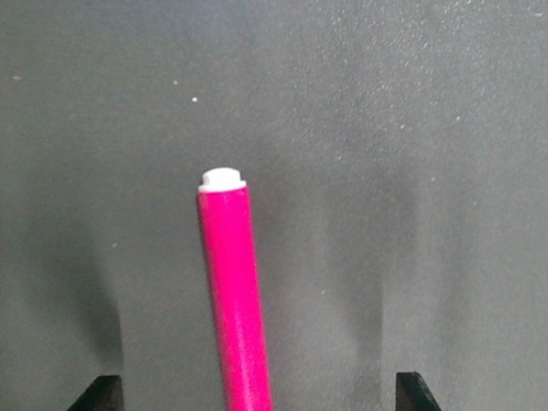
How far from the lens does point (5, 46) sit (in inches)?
6.01

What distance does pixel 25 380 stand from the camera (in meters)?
0.17

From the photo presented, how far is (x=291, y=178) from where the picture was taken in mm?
156

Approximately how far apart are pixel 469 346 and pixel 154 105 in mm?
137

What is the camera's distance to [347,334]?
0.16m

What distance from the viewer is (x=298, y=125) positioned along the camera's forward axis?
0.15m

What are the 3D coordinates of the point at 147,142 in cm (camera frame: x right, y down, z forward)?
(-4.2, -2.1, 15.6)

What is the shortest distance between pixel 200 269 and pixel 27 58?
0.09 meters

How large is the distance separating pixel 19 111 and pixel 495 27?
0.515 feet

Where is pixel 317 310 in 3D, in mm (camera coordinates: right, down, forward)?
(15, 37, 161)

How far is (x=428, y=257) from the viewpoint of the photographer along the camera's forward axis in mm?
159

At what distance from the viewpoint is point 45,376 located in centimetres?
16.5

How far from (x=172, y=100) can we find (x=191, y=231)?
0.142ft

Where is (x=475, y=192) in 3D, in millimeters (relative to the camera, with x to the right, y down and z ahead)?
(69, -4, 156)

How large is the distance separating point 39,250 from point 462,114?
14.9cm

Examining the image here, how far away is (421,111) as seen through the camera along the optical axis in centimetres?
15.4

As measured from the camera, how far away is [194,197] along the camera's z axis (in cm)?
15.7

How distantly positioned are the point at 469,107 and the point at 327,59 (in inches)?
1.95
